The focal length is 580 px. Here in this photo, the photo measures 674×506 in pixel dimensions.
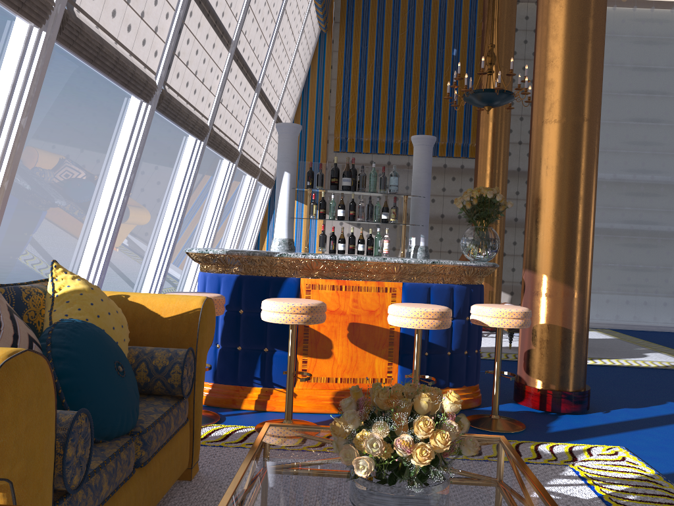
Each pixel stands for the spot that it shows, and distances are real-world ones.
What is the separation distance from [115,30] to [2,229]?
20.4 meters

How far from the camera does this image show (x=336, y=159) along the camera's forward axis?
515cm

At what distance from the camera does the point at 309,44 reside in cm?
1003

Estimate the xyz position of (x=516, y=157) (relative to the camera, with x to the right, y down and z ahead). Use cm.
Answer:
(299, -183, 1048)

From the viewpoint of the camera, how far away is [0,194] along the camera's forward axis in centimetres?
306

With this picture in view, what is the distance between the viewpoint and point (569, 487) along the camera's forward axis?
282cm

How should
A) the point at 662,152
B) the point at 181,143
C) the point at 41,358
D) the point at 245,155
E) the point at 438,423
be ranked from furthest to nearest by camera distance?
the point at 181,143 → the point at 662,152 → the point at 245,155 → the point at 438,423 → the point at 41,358

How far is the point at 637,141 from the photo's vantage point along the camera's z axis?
10.3 meters

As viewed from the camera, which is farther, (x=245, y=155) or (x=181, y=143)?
(x=181, y=143)

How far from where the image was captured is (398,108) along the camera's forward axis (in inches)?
408

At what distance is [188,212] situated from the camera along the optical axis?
26.9 meters

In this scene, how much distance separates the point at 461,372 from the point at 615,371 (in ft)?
8.78

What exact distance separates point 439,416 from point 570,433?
2.48m

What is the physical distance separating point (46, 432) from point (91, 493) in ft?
1.25

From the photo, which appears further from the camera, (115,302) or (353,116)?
(353,116)

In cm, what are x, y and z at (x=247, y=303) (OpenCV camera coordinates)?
(-68, 30, 391)

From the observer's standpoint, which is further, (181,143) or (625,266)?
(181,143)

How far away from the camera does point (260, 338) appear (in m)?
3.90

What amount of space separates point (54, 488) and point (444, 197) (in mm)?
9507

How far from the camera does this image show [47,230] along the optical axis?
2206cm

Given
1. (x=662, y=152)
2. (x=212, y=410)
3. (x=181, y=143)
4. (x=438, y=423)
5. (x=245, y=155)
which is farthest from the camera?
(x=181, y=143)

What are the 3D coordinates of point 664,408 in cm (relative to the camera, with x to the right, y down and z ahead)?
(245, 116, 454)

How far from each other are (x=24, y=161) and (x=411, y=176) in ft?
67.1
